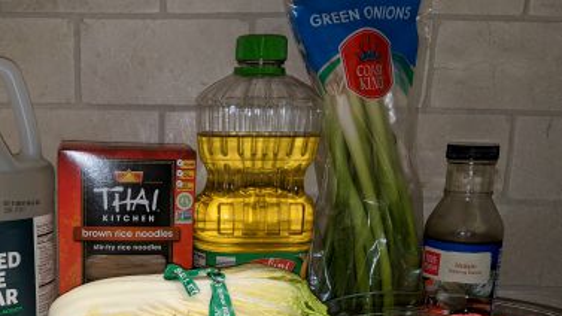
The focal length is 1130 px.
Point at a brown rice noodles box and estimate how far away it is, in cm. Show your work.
Location: (122, 209)
Edges: (60, 260), (194, 152)
Apparent size = sqrt((194 - 60)**2 + (260 - 152)**2) = 172 px
True size ~ 14.2 cm
Depth = focal length * true size / apparent size = 1130 * 14.2 / 172 = 93.3 cm
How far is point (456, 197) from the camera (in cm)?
98.1
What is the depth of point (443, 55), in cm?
102.1
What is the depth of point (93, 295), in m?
0.895
